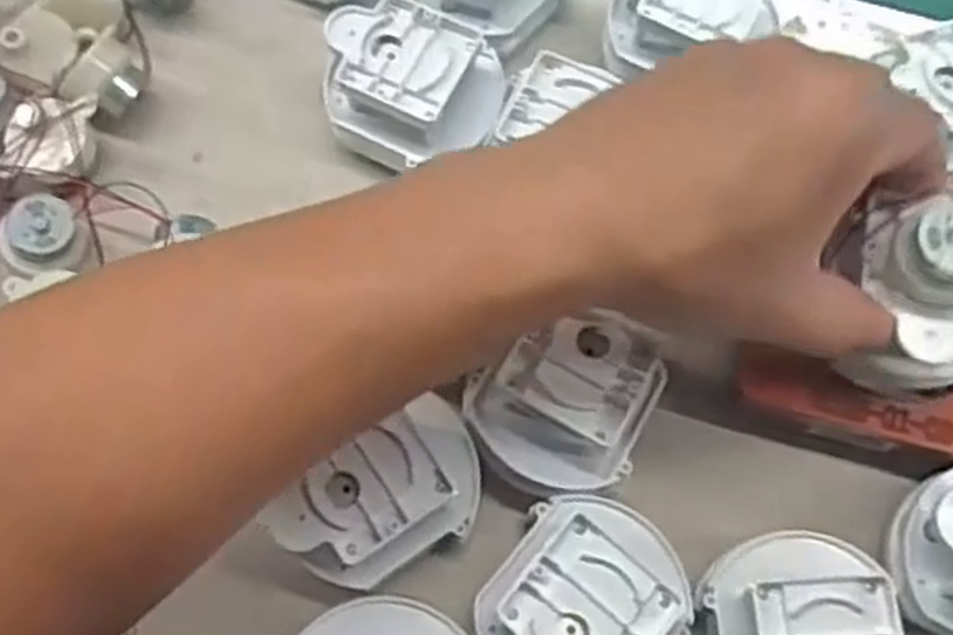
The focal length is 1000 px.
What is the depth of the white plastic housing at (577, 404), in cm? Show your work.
Opposite edges: (462, 394), (661, 394)
True size ~ 6.9 cm
Size in the image = 661 - 462 = 199 px
Distance = focal length * true size / size in the image = 1000 * 6.9 / 199 = 34.7 cm
